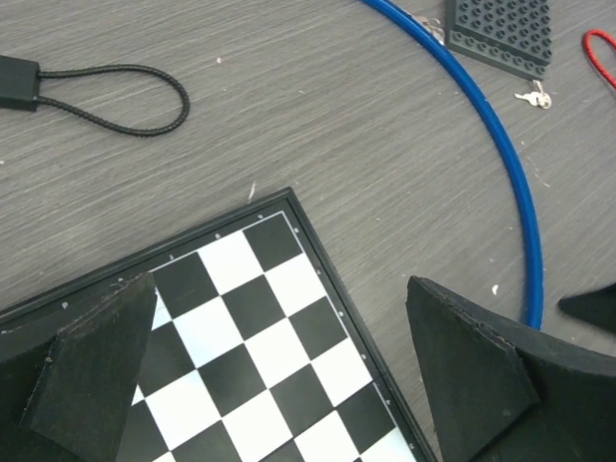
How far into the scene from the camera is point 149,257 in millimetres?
286

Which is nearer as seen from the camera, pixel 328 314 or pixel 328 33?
pixel 328 314

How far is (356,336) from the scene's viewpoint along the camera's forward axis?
0.323m

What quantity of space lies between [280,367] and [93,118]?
0.226 metres

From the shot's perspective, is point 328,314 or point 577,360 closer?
point 577,360

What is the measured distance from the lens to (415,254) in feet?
1.264

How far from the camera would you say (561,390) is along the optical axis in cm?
6.8

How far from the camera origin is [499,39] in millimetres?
476

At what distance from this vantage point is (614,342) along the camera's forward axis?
1.444 ft

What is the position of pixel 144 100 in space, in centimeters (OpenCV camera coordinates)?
(-13.0, -10.3, 33.4)

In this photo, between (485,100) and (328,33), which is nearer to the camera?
(328,33)

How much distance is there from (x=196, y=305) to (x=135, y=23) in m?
0.241

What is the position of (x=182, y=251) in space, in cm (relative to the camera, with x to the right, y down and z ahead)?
(-8.7, 1.5, 29.4)

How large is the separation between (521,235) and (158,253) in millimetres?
346

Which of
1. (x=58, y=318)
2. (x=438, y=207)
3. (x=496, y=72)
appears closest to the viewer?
(x=58, y=318)

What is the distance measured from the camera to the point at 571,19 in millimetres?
564

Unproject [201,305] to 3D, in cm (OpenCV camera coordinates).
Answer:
(-7.2, 5.1, 28.8)

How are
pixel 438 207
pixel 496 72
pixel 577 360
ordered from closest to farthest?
pixel 577 360 → pixel 438 207 → pixel 496 72

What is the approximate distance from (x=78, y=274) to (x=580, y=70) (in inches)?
23.56

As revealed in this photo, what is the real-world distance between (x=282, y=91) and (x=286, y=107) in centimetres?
1.6

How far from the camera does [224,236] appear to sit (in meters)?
0.307

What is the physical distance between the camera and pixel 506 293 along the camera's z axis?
0.409m

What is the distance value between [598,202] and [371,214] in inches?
11.27
